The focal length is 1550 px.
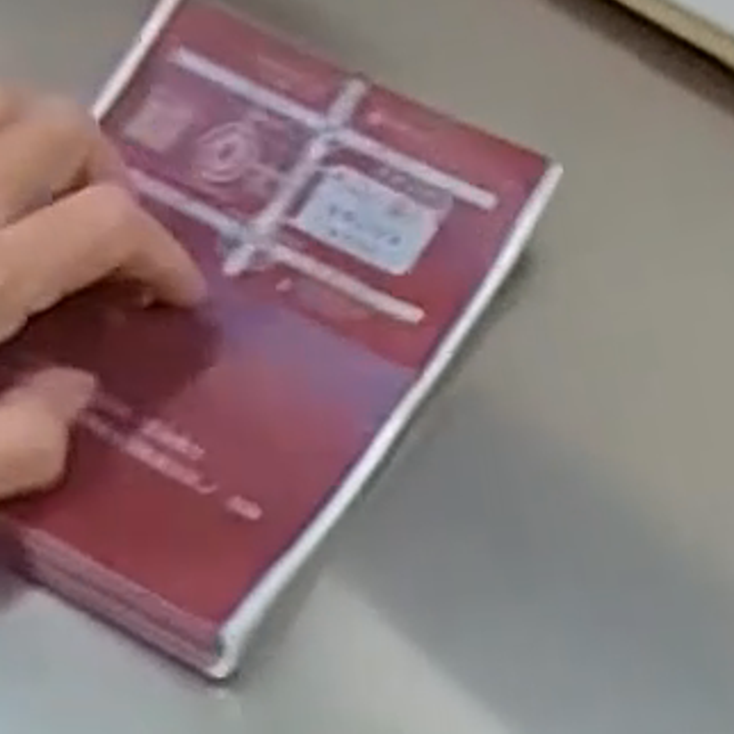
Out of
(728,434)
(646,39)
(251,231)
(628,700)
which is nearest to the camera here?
(251,231)

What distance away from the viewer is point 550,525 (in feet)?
2.770

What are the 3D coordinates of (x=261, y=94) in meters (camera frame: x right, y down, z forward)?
(-0.030, -0.076, 0.429)

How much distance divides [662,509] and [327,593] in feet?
0.704

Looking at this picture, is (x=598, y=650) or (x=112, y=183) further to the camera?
(x=598, y=650)

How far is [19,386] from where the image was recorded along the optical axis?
0.355 meters

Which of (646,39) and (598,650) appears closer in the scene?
(646,39)

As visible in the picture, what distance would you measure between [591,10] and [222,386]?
18.7 cm

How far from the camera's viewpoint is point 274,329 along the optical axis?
1.309ft

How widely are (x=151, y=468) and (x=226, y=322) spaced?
4.7cm

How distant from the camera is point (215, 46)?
17.36 inches

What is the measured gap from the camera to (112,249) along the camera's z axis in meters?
0.351

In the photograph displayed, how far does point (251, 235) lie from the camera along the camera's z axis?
41.3 cm

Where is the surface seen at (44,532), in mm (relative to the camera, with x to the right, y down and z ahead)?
(-73, 37, 354)

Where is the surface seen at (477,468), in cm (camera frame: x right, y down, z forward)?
(6.0, 5.5, 85.7)

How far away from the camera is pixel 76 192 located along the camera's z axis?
0.360 m

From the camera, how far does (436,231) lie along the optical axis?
16.21 inches

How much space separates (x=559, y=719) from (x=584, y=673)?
0.098 ft

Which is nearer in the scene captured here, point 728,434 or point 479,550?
point 728,434

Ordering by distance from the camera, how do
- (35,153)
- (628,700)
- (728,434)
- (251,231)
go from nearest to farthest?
(35,153) < (251,231) < (728,434) < (628,700)

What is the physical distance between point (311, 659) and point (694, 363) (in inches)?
12.11

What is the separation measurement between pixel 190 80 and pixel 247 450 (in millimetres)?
120

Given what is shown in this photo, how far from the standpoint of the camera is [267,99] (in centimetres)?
42.9
